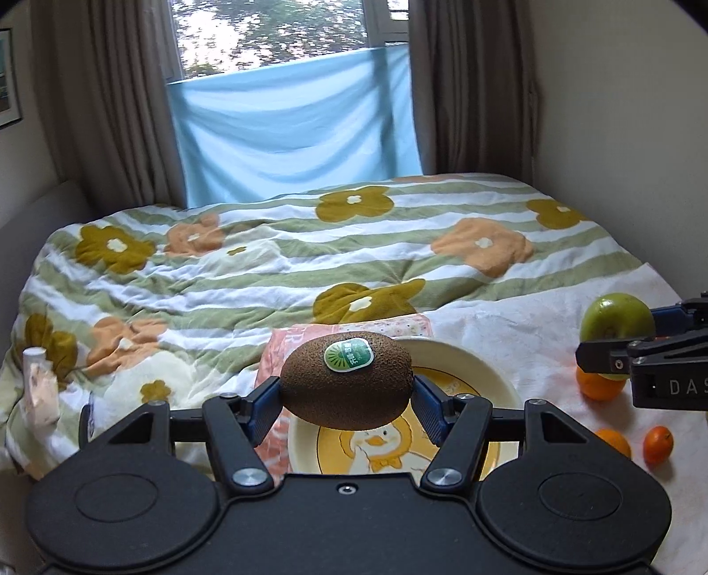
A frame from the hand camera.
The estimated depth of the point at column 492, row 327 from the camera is 361 millimeters.
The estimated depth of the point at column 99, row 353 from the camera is 649 millimeters.
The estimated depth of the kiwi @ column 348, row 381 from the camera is 127 millimeters.
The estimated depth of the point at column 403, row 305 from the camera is 675 millimeters.
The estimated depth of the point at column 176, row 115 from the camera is 1166 millimeters.
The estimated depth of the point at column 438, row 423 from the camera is 103 millimeters.
